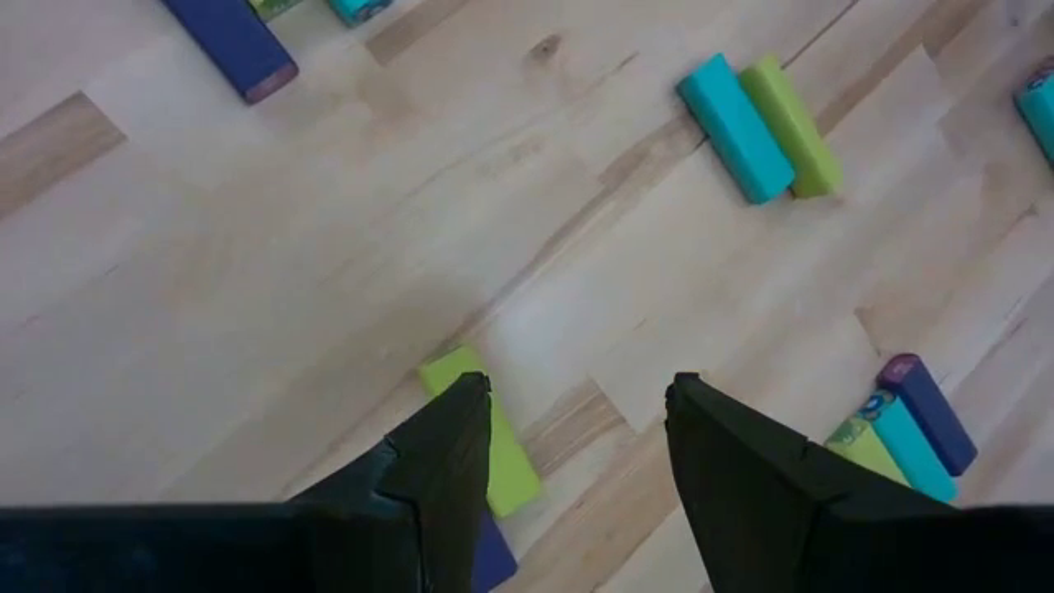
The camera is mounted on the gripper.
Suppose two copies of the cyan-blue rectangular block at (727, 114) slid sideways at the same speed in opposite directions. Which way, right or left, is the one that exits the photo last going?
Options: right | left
left
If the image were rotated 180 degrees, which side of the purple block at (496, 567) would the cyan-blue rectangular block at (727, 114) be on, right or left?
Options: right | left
left
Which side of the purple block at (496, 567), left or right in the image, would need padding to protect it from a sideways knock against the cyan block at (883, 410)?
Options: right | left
right
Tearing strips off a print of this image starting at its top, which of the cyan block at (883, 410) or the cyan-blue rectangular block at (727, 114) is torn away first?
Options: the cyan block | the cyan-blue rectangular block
the cyan-blue rectangular block
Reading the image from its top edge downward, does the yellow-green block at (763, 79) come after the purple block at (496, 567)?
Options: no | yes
no
